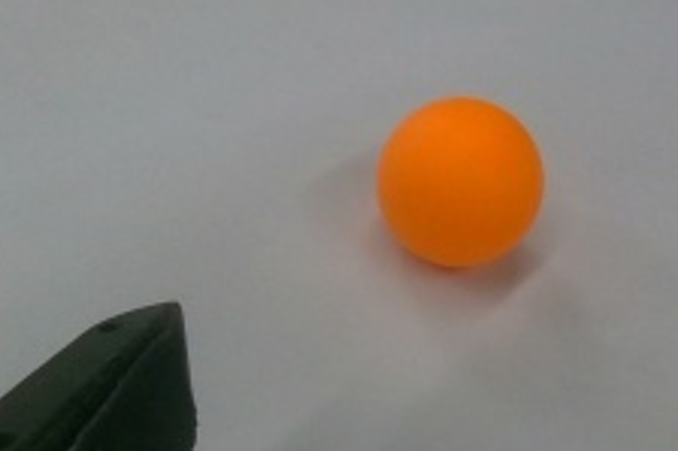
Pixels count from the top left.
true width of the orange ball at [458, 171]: 4 centimeters
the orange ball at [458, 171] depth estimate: 14 centimeters
